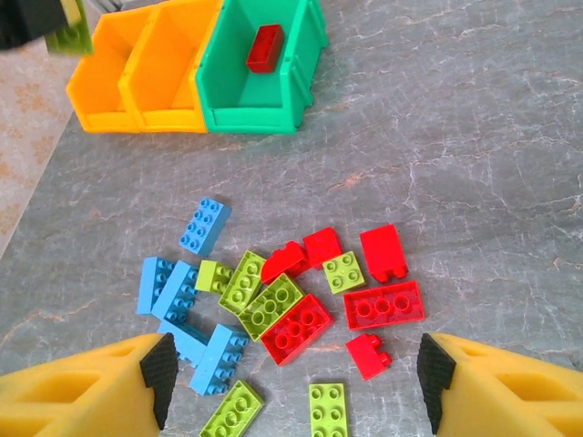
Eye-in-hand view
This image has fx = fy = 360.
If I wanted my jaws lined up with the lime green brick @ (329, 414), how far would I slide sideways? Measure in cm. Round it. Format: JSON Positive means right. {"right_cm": 3}
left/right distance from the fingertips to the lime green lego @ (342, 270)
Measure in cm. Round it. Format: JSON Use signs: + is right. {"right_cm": 4}
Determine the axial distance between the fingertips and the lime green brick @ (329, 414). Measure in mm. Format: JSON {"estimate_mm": 125}
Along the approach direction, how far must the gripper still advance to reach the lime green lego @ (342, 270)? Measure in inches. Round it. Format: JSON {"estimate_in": 8}
